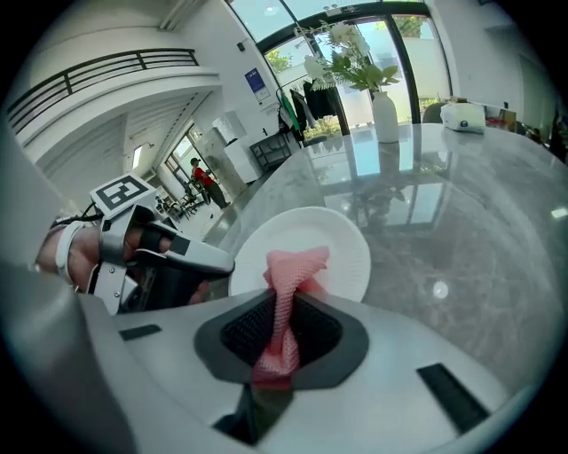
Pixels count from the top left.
The plate located at x=342, y=244 to the spot at pixel x=287, y=181, how far, in m? A rough figure will do. Leave out the unit. Answer: 0.2
From this vantage point, how far off is the spot at pixel x=210, y=214, in m? A rough figure will do. Leave out the unit. Answer: 3.2
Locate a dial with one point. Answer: not visible
How far away does the spot at pixel x=352, y=169 sit from the point where this was shot, in m? A rough figure will do. Leave out the unit. Answer: 0.2
